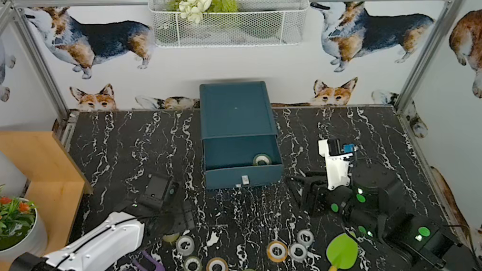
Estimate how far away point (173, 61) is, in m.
1.132
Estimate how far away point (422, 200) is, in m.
1.008
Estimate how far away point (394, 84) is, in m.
1.212
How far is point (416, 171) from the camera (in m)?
1.078
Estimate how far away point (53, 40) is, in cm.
105.7
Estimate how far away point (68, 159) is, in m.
0.869
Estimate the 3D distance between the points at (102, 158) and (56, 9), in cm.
44.7
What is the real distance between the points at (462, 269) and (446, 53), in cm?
77.8
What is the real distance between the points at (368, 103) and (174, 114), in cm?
69.5
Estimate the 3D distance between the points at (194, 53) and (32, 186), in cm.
60.4
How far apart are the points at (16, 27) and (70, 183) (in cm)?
45.2
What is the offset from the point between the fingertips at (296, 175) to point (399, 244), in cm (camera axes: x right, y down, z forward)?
10.5, 8.0, -21.2
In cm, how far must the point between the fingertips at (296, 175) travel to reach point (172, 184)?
25.6
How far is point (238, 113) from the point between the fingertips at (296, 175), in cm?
26.2
